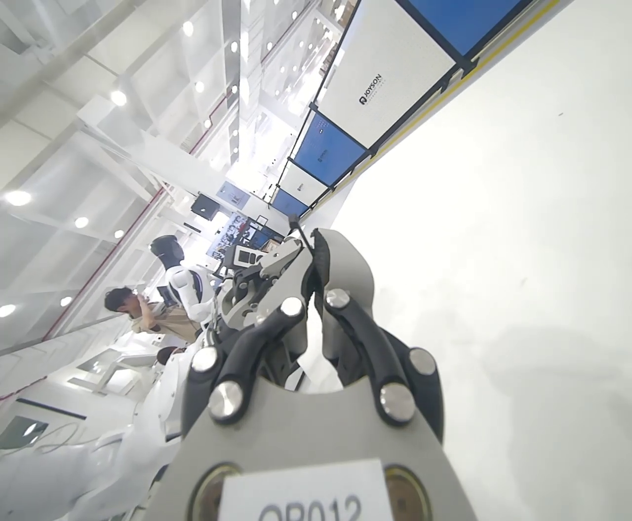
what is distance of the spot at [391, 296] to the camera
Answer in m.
Roughly 0.287 m.
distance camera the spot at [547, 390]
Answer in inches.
Roughly 4.9 in.
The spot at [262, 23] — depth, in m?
Roughly 5.480 m.
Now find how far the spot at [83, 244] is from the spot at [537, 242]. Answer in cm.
Roughly 753.2 cm.
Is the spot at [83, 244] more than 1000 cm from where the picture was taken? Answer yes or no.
No.
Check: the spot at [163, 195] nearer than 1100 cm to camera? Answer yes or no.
Yes.
